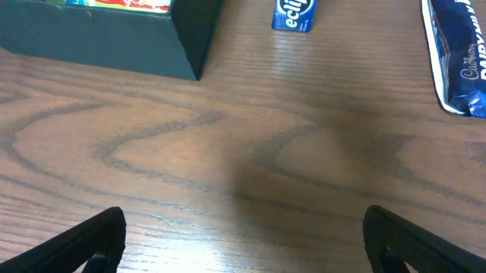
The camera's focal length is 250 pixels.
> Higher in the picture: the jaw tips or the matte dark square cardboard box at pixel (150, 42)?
the matte dark square cardboard box at pixel (150, 42)
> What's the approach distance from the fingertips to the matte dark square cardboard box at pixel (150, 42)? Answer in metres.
0.129
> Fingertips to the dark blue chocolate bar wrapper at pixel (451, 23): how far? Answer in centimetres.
25.6
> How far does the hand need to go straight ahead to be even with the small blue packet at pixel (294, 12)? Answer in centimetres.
17.9
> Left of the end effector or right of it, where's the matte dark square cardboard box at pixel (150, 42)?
left
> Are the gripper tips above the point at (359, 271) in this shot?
yes
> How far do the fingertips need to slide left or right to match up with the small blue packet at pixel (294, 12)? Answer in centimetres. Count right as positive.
4.8
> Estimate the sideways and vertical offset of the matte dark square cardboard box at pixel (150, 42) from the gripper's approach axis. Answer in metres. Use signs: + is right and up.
(-0.070, 0.058)
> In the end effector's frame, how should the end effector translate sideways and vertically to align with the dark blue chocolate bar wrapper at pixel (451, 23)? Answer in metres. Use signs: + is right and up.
(0.183, 0.071)
